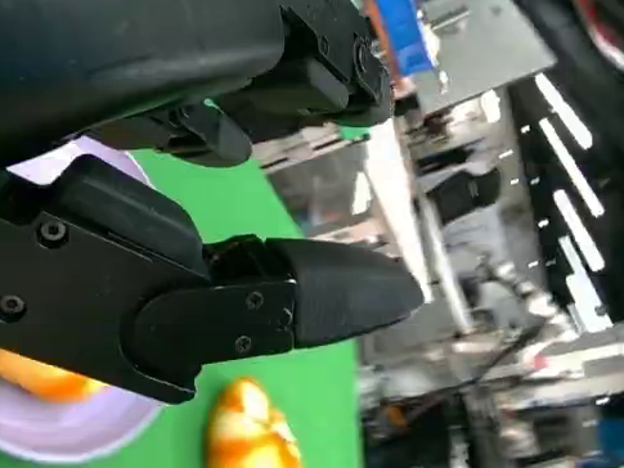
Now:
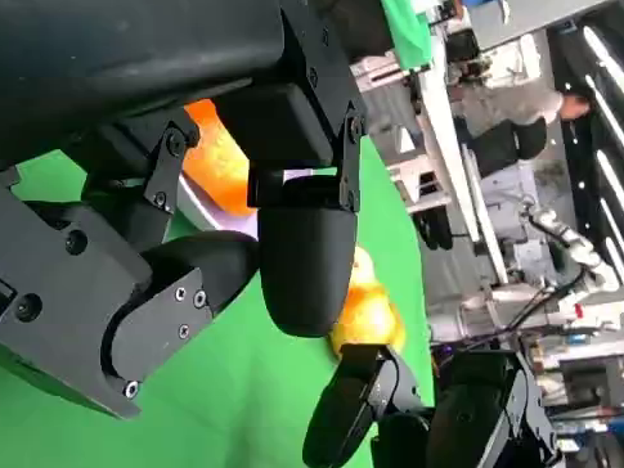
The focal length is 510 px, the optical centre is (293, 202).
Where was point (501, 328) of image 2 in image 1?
[462, 381]
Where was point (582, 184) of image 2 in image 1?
[544, 222]
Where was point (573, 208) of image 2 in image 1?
[537, 246]
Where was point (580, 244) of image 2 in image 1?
[536, 296]
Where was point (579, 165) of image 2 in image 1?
[540, 203]
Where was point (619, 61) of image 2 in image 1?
[570, 107]
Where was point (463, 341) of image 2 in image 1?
[429, 395]
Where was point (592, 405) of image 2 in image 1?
[559, 456]
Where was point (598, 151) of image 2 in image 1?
[557, 191]
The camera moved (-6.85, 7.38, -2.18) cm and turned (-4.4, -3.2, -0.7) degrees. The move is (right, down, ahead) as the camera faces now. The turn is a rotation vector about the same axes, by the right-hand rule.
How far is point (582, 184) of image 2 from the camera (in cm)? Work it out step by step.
Same point in image 1: (544, 222)
Lens distortion: small
Corrected for the turn = (544, 222) rotated by (4.4, 3.2, 0.7) degrees = (580, 186)
Disparity in x = 580 - 582 = -2 px, too small to triangulate
Depth ≈ 524.3 cm
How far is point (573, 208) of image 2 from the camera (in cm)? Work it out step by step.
Same point in image 1: (537, 246)
Lens distortion: small
Corrected for the turn = (537, 246) rotated by (4.4, 3.2, 0.7) degrees = (572, 211)
Disparity in y = 211 - 208 = 3 px, too small to triangulate
Depth ≈ 527.9 cm
